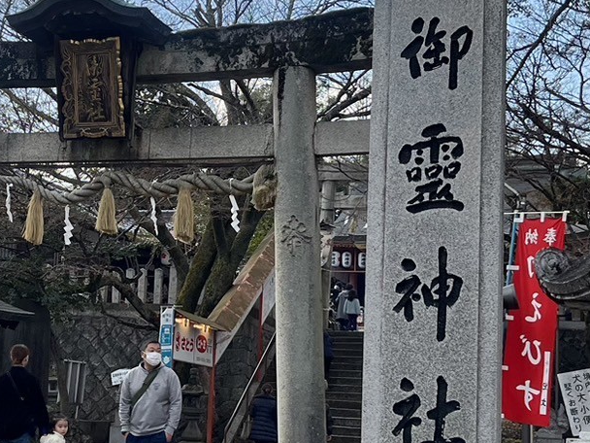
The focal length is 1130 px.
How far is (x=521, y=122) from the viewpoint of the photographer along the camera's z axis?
15.4 meters

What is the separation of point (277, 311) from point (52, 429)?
3.78 metres

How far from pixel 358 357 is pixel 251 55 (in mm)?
16441

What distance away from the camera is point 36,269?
24527mm

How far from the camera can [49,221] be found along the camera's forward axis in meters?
23.9

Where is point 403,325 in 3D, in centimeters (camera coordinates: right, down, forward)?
(69, 68, 753)

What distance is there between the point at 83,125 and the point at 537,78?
635 cm

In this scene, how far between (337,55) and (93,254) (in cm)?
1431

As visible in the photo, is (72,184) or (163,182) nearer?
(163,182)

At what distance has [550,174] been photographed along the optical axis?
53.5 ft

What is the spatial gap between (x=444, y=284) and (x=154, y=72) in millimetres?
6245

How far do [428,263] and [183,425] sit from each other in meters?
17.0

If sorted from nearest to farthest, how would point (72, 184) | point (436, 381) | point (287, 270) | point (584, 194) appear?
1. point (436, 381)
2. point (287, 270)
3. point (584, 194)
4. point (72, 184)

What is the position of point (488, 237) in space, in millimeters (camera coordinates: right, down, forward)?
(1227, 104, 7509)

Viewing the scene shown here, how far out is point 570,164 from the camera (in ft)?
53.1

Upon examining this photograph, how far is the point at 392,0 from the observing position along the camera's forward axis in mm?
7934

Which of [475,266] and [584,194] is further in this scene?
[584,194]

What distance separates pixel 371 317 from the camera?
24.8 feet

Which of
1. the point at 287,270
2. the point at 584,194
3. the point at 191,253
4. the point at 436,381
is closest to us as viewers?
the point at 436,381

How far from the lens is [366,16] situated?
39.0ft

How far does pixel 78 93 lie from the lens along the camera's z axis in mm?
12498

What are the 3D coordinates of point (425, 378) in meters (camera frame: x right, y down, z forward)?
(0.82, 1.00, 7.42)
